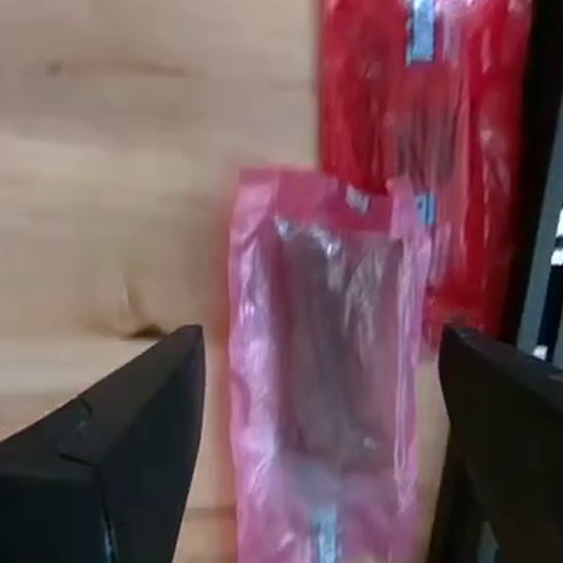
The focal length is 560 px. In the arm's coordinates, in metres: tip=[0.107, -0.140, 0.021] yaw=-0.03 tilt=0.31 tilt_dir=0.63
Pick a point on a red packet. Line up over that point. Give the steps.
Red packet: at (427, 113)
Going straight down, the gripper lands at: (288, 304)
Error right in the image ~ 0.036 m
Error up in the image ~ 0.047 m
Image right, in the arm's axes = (cos(yaw), sin(yaw)) = (cos(-0.03), sin(-0.03)) = (1.000, -0.030)
Image up, in the arm's axes = (-sin(yaw), cos(yaw)) = (0.030, 1.000)
Move = error right * image right + error up * image up = 0.036 * (1.000, -0.030) + 0.047 * (0.030, 1.000) = (0.037, 0.046) m
Goal = tip + move = (0.107, -0.140) + (0.037, 0.046) = (0.144, -0.094) m
Distance to move = sqrt(0.037**2 + 0.046**2) = 0.059 m
Lined up before moving (within 0.02 m)? 0.059 >= 0.02, so no
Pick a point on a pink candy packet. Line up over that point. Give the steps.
Pink candy packet: at (330, 355)
Going straight down, the gripper lands at: (288, 304)
Error right in the image ~ 0.010 m
Error up in the image ~ -0.014 m
Image right, in the arm's axes = (cos(yaw), sin(yaw)) = (cos(-0.03), sin(-0.03)) = (1.000, -0.030)
Image up, in the arm's axes = (-sin(yaw), cos(yaw)) = (0.030, 1.000)
Move = error right * image right + error up * image up = 0.010 * (1.000, -0.030) + (-0.014) * (0.030, 1.000) = (0.010, -0.014) m
Goal = tip + move = (0.107, -0.140) + (0.010, -0.014) = (0.117, -0.154) m
Distance to move = sqrt(0.010**2 + (-0.014)**2) = 0.017 m
Lined up before moving (within 0.02 m)? 0.017 < 0.02, so yes
